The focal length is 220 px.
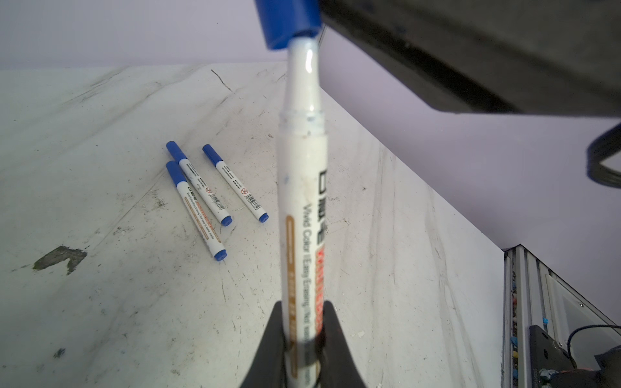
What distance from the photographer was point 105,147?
27.1 cm

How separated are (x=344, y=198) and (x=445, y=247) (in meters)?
0.218

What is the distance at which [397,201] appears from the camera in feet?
1.443

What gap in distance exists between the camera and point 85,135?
269 mm

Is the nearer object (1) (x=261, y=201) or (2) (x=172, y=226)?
(2) (x=172, y=226)

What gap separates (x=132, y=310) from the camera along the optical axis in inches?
7.62

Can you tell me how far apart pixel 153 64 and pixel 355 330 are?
0.513m

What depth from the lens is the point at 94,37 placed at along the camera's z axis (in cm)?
32.0

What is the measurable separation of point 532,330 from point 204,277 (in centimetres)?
52.2

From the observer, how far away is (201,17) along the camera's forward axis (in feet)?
1.324

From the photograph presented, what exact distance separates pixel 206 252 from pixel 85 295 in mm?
99

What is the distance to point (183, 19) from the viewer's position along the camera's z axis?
1.266 ft

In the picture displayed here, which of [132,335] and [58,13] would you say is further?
[58,13]

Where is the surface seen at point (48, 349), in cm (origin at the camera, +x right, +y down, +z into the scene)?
(-19.1, 11.1, 16.3)

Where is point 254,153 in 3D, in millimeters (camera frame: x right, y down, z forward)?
(-84, -57, 364)

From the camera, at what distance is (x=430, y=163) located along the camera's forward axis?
1.855 ft

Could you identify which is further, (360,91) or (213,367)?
(360,91)

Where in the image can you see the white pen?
[303,201]

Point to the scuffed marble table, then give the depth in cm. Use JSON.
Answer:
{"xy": [101, 303], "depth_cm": 18.8}
